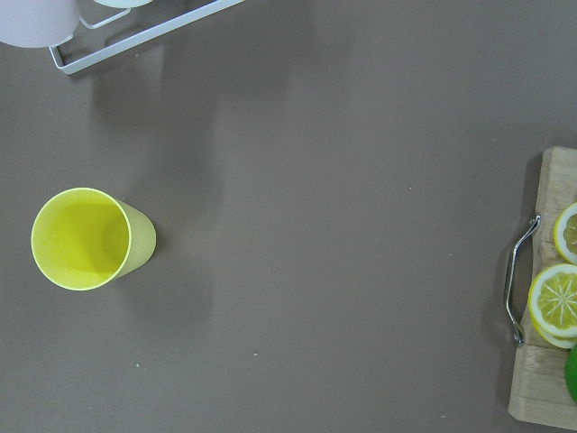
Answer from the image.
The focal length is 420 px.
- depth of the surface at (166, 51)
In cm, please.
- 39.8 centimeters.
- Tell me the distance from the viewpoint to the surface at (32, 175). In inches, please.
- 15.5 inches.
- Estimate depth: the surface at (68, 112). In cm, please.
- 39.8 centimeters.
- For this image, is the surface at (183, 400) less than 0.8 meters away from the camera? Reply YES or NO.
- YES.
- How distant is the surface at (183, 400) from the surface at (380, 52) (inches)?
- 14.3 inches.
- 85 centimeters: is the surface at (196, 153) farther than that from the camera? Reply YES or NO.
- NO.
